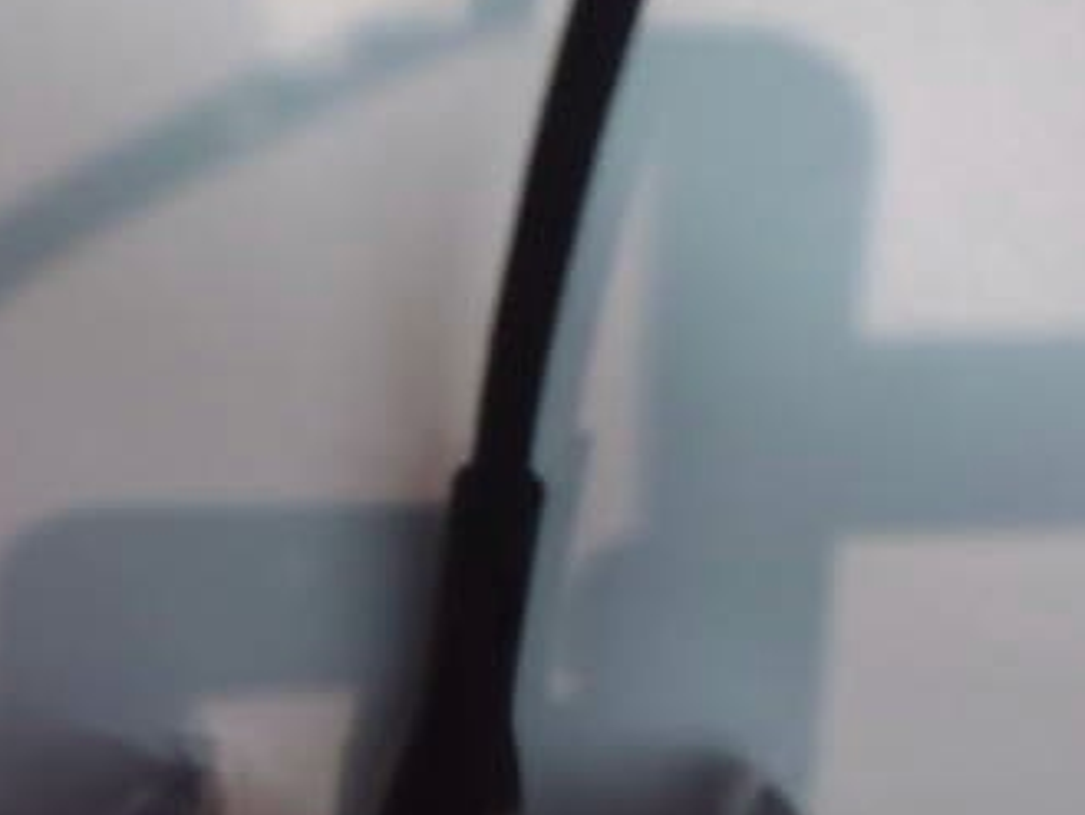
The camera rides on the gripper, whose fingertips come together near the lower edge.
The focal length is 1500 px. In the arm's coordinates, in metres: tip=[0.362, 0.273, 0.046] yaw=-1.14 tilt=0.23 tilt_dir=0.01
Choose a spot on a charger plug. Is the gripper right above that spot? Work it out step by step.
Charger plug: pixel (456, 793)
Spot straight below the gripper: (475, 796)
Error right in the picture: about -0.001 m
Error up in the picture: about 0.003 m
Picture right, in the arm's axes = (cos(yaw), sin(yaw)) = (cos(-1.14), sin(-1.14)) = (0.418, -0.909)
Picture up, in the arm's axes = (-sin(yaw), cos(yaw)) = (0.909, 0.418)
Move = error right * picture right + error up * picture up = -0.001 * (0.418, -0.909) + 0.003 * (0.909, 0.418) = (0.002, 0.002) m
Goal = tip + move = (0.362, 0.273) + (0.002, 0.002) = (0.364, 0.275) m
Length of the move = sqrt(0.002^2 + 0.002^2) = 0.003 m
Lined up (within 0.02 m)? 0.003 < 0.02, so yes
